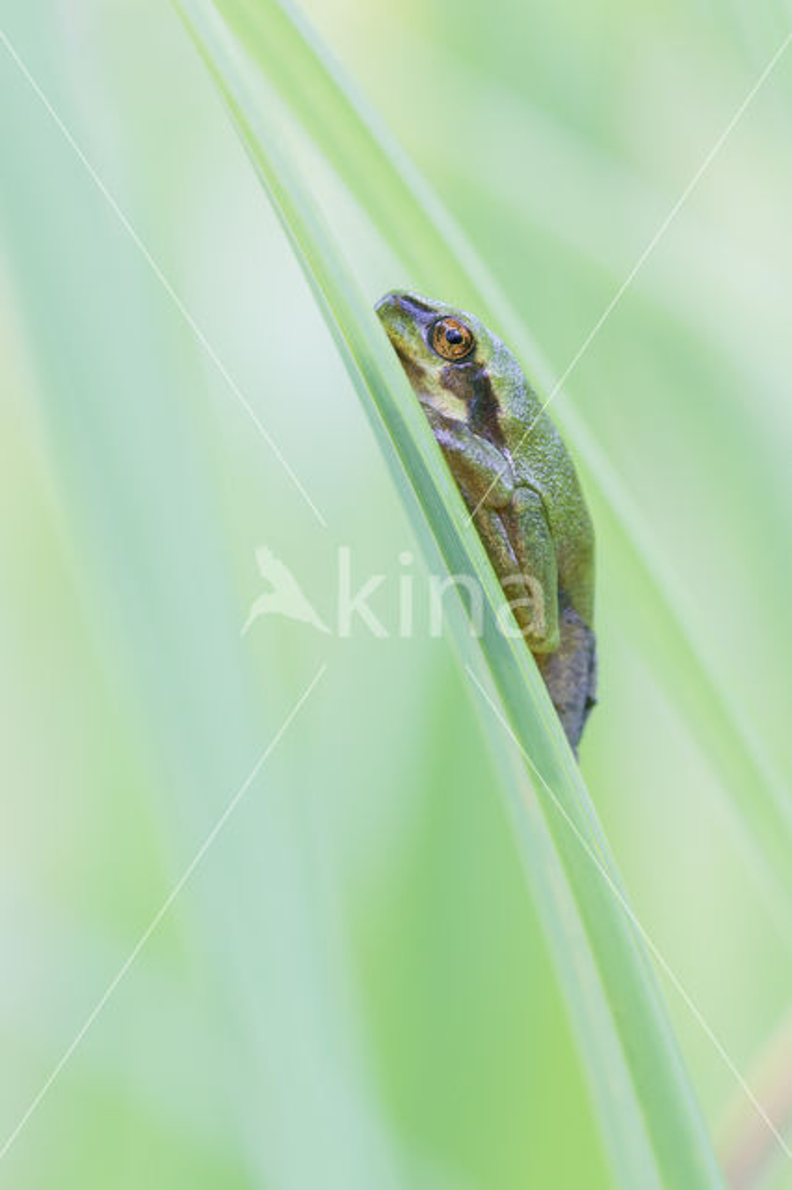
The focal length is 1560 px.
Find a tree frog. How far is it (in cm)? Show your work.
Pixel: (508, 488)
Edge pixels: (434, 302), (575, 752)
Size in the image = √((575 − 434)² + (752 − 302)²) = 472 px
True size ≈ 2.6 cm
Distance = focal length × true size / size in the image = 1560 × 2.6 / 472 = 8.6 cm
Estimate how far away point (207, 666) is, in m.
0.06
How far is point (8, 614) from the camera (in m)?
0.08
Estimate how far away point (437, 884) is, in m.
0.08
